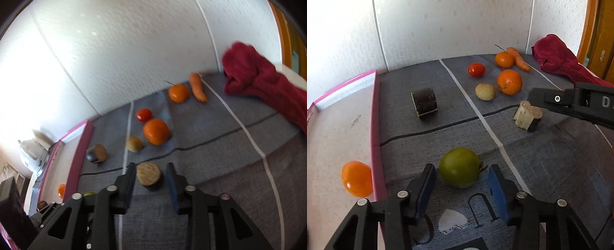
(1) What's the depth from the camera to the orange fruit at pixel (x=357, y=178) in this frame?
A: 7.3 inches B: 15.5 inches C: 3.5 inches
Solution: C
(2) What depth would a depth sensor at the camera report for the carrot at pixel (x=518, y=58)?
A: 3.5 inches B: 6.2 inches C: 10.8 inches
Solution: C
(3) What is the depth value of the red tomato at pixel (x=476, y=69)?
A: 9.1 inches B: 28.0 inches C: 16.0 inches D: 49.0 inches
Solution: A
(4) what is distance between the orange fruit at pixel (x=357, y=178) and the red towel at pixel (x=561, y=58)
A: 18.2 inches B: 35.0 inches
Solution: A
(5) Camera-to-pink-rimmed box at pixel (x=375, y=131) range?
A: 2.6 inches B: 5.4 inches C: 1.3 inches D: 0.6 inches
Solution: B
